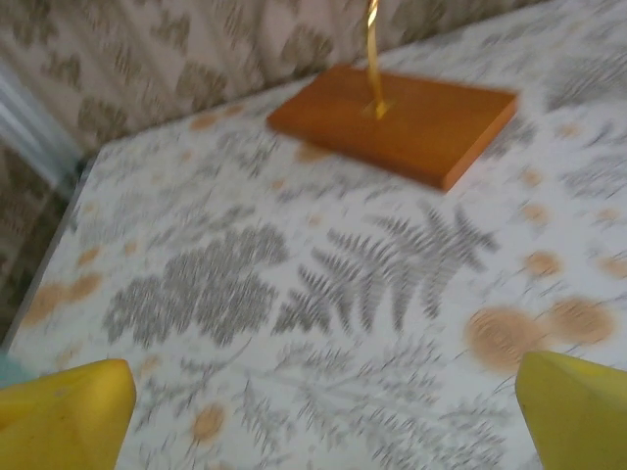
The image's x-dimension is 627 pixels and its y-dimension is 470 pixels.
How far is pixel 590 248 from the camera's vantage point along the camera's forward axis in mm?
231

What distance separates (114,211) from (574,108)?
1.457 ft

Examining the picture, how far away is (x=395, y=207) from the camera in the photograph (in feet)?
0.97

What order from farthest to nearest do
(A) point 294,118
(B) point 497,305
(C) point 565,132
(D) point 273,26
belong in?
1. (D) point 273,26
2. (A) point 294,118
3. (C) point 565,132
4. (B) point 497,305

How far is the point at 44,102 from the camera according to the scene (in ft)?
1.56

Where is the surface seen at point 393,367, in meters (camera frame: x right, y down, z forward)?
(0.043, 0.075, 0.216)

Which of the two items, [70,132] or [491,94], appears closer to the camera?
[491,94]

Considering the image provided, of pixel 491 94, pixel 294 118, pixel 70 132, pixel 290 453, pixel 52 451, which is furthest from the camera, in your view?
pixel 70 132

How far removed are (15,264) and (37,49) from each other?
24.8cm

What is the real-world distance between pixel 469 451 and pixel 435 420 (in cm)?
2.0

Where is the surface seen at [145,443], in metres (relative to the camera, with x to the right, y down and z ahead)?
(-0.102, 0.124, 0.225)

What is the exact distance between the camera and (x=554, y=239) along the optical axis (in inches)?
9.52

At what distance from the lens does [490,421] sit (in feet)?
0.61

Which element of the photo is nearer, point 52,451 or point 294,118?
point 52,451

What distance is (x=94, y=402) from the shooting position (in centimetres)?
8.1

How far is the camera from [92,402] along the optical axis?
0.08m

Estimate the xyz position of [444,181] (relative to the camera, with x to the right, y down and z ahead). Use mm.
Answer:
(95, -40, 283)

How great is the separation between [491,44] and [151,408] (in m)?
0.47

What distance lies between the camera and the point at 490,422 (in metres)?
0.19

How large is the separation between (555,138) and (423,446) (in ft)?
0.83

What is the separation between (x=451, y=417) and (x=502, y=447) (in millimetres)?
25

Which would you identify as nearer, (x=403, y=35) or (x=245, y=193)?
(x=245, y=193)

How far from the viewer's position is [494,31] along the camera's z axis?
435mm
